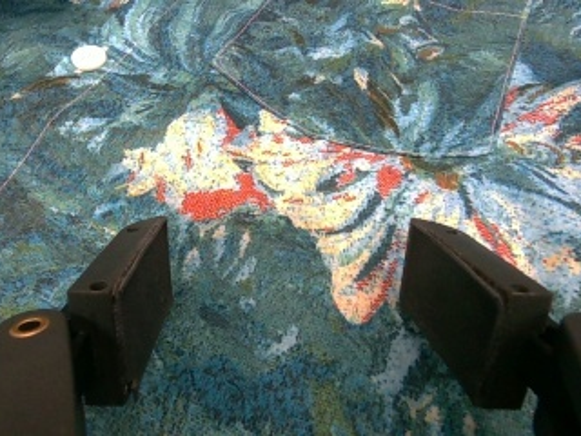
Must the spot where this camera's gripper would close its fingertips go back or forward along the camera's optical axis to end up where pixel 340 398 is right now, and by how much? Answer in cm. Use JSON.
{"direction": "back", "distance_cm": 2.0}

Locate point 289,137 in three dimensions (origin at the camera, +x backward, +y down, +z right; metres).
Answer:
(-0.131, -0.027, -0.001)

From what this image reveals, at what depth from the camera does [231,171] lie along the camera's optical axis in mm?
122

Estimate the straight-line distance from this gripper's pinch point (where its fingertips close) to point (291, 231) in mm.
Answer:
4

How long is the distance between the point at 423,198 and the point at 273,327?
58mm

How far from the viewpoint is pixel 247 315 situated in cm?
10.1

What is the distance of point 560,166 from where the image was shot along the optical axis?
5.01 inches

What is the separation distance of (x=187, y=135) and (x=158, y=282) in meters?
0.064

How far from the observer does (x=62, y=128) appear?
0.424 feet

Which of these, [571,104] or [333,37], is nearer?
[571,104]

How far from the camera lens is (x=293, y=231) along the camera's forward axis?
115mm

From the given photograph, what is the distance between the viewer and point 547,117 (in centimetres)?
13.6

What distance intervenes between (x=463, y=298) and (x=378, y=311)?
35mm

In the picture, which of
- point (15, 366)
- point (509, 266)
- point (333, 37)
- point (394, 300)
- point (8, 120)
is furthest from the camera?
point (333, 37)

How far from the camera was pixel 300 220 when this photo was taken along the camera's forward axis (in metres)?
0.115

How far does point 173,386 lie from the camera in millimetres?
91

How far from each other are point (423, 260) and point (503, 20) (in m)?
0.129

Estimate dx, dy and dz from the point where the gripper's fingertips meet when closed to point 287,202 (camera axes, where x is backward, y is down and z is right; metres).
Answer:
(-0.005, -0.011, 0.001)

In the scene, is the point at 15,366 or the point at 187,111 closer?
the point at 15,366

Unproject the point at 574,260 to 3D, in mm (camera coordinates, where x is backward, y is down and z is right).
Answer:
(-113, 11, 75)

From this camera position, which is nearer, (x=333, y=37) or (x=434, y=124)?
(x=434, y=124)

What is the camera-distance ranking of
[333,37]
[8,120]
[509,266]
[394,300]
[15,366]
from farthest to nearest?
[333,37], [8,120], [394,300], [509,266], [15,366]

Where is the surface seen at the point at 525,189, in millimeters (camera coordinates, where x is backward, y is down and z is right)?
(-123, -8, 69)

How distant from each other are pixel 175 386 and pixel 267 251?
0.042 meters

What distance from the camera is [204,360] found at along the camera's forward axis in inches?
3.72

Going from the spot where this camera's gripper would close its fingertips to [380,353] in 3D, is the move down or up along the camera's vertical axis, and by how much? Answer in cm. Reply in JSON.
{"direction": "down", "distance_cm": 2.6}

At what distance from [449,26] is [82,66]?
0.144m
